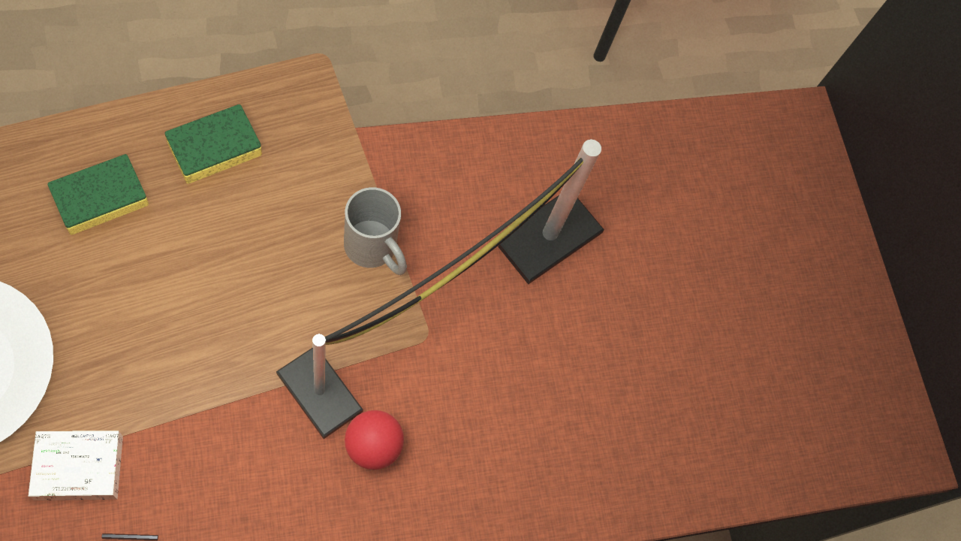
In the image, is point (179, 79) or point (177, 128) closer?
point (177, 128)

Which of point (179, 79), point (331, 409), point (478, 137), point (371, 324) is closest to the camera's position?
point (371, 324)

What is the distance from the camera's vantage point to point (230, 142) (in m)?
1.31

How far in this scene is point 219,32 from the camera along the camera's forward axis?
2.28 m

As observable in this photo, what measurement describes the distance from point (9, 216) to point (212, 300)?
0.26 metres

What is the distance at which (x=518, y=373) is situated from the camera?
1283mm

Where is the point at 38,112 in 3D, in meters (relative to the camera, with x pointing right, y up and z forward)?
(-0.899, 0.321, 2.153)

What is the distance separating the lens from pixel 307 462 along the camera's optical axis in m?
1.21

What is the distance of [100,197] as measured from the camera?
4.145 ft

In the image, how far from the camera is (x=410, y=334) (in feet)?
4.20

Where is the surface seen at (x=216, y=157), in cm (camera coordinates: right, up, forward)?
(-32.5, 13.9, 130.2)

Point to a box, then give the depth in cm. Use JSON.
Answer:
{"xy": [76, 465], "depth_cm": 114.4}

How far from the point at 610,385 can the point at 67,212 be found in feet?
2.23

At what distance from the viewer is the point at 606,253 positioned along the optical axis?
1359 millimetres

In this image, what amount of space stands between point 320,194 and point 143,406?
33.4 centimetres

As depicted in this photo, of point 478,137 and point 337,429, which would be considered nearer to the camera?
point 337,429

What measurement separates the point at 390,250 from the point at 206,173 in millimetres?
251

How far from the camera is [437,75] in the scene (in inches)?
91.10
